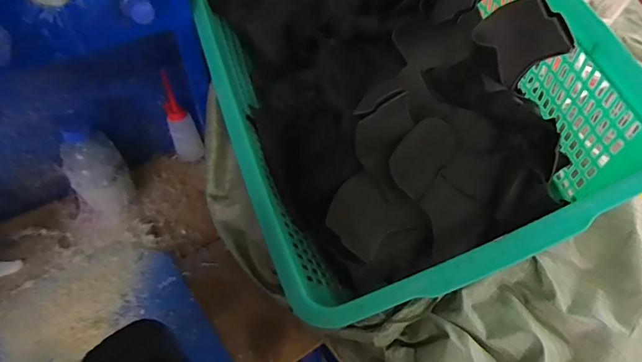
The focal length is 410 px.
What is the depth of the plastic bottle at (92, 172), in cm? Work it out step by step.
Edge pixels: (71, 131), (114, 214)
Real size ≈ 15.7 cm
Size in the image = √((114 − 71)² + (214 − 131)²) = 93 px
Depth = focal length × real size ÷ size in the image = 410 × 15.7 ÷ 93 = 69.2 cm
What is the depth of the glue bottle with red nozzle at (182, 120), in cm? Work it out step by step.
Edge pixels: (163, 68), (193, 162)
Real size ≈ 18.4 cm
Size in the image = √((193 − 163)² + (162 − 68)²) = 99 px
Depth = focal length × real size ÷ size in the image = 410 × 18.4 ÷ 99 = 76.2 cm
